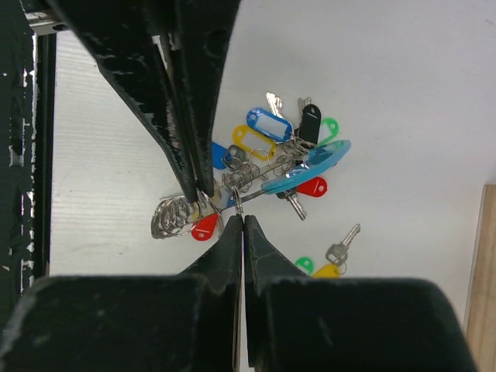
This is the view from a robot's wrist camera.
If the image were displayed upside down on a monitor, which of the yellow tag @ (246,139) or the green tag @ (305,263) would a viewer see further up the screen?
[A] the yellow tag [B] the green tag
B
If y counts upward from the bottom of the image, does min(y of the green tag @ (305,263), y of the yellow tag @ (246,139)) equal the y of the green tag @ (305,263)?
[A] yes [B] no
A
